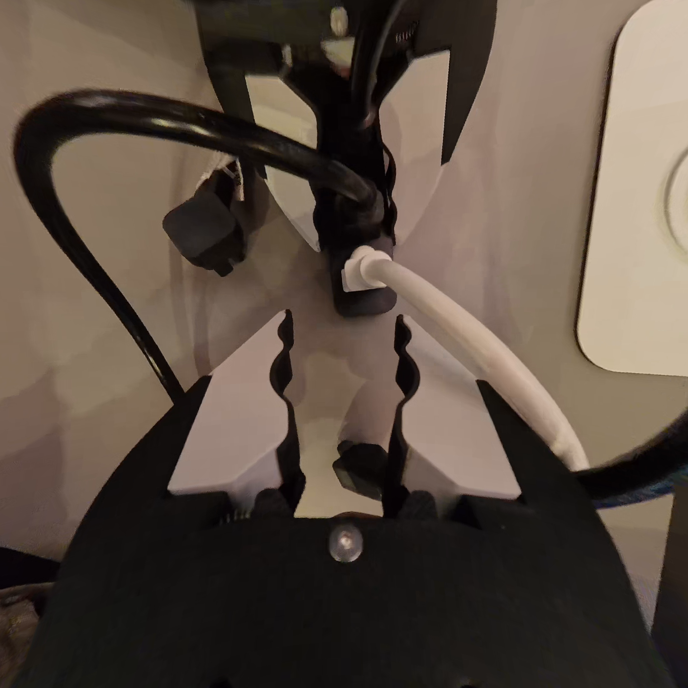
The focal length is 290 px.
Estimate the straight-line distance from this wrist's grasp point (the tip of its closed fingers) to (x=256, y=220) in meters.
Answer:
0.097

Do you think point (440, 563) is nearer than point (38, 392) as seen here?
Yes

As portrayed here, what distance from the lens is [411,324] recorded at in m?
0.122

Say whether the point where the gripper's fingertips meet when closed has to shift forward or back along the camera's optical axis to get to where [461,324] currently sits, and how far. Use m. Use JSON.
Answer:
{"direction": "back", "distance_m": 0.073}

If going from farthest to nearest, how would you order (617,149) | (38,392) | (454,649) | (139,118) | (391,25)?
(38,392)
(617,149)
(391,25)
(139,118)
(454,649)

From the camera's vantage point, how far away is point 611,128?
0.180 m

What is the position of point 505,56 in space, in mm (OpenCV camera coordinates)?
(101, -180, 180)

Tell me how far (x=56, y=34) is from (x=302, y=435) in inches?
11.84

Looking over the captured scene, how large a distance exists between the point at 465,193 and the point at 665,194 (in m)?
0.124

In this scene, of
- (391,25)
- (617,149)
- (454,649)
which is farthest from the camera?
(617,149)

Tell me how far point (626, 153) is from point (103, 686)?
11.81 inches

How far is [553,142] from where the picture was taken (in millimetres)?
184

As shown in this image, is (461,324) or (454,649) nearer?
(454,649)

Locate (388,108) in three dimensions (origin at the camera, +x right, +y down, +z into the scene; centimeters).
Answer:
(1.7, -9.3, 11.4)

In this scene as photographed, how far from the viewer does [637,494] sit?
6.1 cm

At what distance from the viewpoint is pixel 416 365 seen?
0.098 m

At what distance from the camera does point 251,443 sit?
0.233 ft

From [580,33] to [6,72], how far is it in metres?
0.361

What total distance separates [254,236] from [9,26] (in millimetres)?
198

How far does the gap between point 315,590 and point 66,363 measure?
0.245 meters

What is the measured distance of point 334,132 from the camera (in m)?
0.125

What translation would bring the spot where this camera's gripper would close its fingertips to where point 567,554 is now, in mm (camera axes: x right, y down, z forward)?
(40, 53, -101)

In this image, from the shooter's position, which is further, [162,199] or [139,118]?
[162,199]

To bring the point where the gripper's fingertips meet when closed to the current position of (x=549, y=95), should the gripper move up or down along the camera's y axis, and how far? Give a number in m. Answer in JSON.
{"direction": "up", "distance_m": 0.142}

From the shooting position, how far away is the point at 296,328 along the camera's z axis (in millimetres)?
197

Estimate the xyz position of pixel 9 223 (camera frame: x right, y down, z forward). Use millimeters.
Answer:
(-223, -80, 192)

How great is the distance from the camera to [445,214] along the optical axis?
0.189 m
